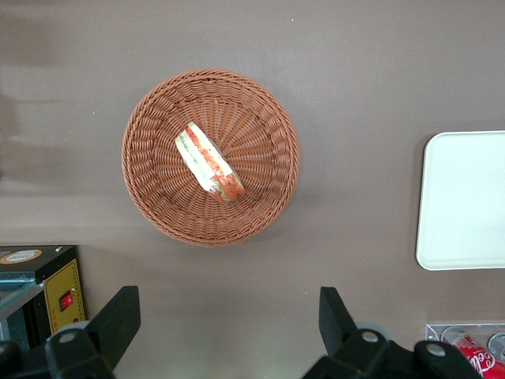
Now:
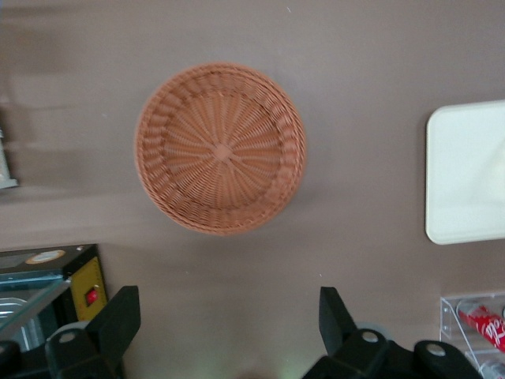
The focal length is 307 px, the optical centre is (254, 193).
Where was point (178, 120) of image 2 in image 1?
[169, 124]
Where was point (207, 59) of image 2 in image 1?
[204, 64]
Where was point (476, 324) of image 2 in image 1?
hidden
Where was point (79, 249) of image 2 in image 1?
[57, 250]
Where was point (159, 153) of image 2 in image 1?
[147, 157]
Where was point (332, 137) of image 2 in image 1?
[327, 154]
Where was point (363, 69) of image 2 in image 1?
[364, 86]
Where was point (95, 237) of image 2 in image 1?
[75, 238]
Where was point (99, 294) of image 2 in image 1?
[75, 298]
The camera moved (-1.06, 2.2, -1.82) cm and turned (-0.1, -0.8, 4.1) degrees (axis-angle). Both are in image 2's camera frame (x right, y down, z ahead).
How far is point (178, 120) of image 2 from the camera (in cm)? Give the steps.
In image 1: (169, 124)
Lens distortion: small
With the camera's turn undone = (169, 124) rotated by (0.1, 0.8, -4.1) degrees = (169, 130)
Disparity in y = 130 - 120 = 10 px
Pixels from centre = 130 - 193 = -63 px
Depth = (focal length × move down - pixels from centre × move ahead) / disparity = (307 × 2.2 - (-63) × (-1.82)) / 10 = (675.4 - 114.66) / 10 = 560.74 / 10 = 56.1 cm
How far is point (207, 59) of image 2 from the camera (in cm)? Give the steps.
In image 1: (204, 64)
Lens distortion: small
With the camera's turn undone = (204, 64) rotated by (0.1, 0.8, -4.1) degrees = (199, 67)
Disparity in x = 199 - 207 = -8 px, too small to triangulate
Estimated depth ≈ 54.8 cm
